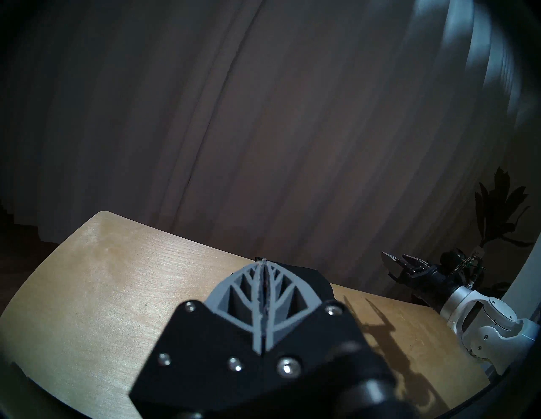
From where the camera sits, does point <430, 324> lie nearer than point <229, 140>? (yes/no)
Yes
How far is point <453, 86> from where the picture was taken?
About 34.6 inches
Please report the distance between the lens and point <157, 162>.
About 34.9 inches
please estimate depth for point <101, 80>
About 28.0 inches
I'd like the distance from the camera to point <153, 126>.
About 32.4 inches
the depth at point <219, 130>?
About 34.5 inches
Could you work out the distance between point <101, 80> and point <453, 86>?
About 68.1 inches
